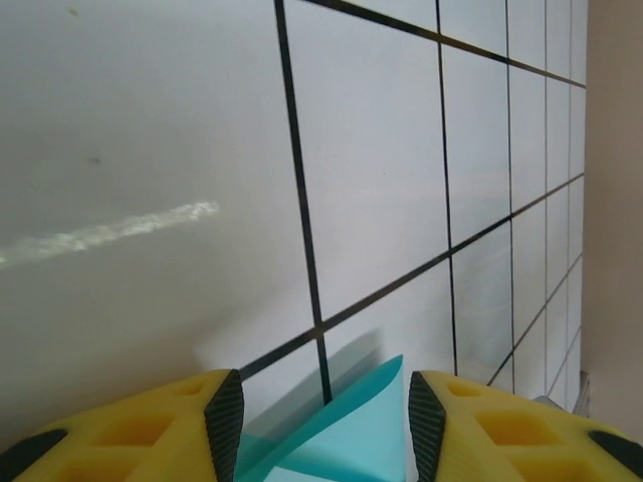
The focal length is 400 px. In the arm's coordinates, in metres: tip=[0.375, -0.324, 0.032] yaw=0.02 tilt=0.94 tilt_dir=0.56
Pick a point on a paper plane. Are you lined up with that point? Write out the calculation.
Paper plane: pixel (353, 433)
Spot straight below the gripper: (260, 366)
Gap right in the picture ≈ 0.031 m
Gap up in the picture ≈ -0.029 m
Picture right, in the arm's axes = (cos(yaw), sin(yaw)) = (cos(0.02), sin(0.02)) = (1.000, 0.020)
Picture up, in the arm's axes = (-sin(yaw), cos(yaw)) = (-0.020, 1.000)
Move = gap right × picture right + gap up × picture up = 0.031 × (1.000, 0.020) + (-0.029) × (-0.020, 1.000) = (0.032, -0.028) m
Target = tip + move = (0.375, -0.324) + (0.032, -0.028) = (0.407, -0.352) m
Length of the move = √(0.032² + (-0.028)²) = 0.043 m
Lined up (within 0.02 m)? 0.043 ≥ 0.02, so no
